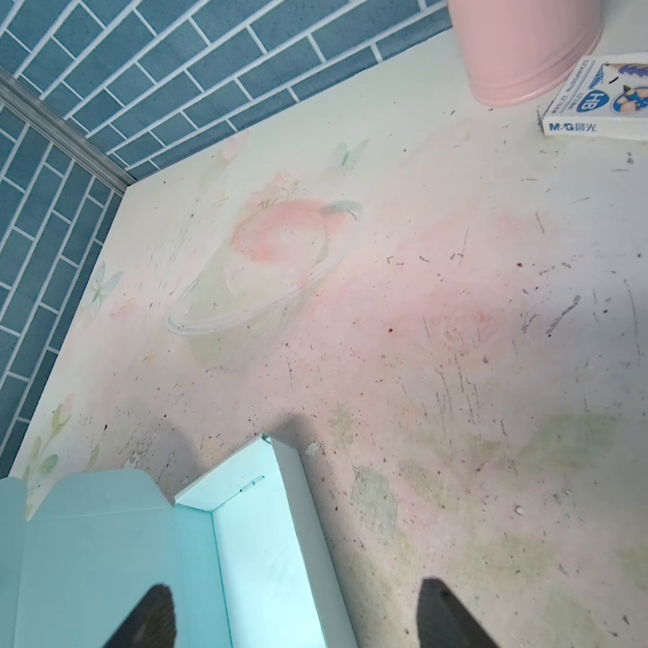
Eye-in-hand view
Keeping the pink cup where it is, which way must the paper box at <46, 580> be moved to reach it, right or left? Format: JSON
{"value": "right"}

On screen, must the paper box at <46, 580> move down or up to reach the pink cup? Format: JSON
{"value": "up"}

